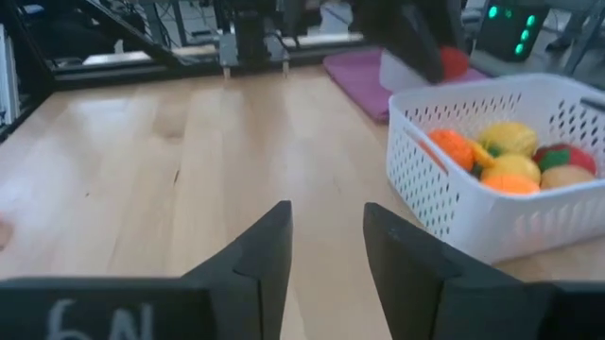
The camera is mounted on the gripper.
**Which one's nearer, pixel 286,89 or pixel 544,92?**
Pixel 544,92.

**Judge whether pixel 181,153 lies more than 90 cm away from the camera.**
No.

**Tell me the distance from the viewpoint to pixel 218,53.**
About 58.0 cm.

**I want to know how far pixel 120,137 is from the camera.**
About 39.9 cm.

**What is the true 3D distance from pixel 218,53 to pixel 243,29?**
About 8.3 cm.

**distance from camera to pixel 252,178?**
About 33.0 cm.

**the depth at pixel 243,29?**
About 52.2 cm.

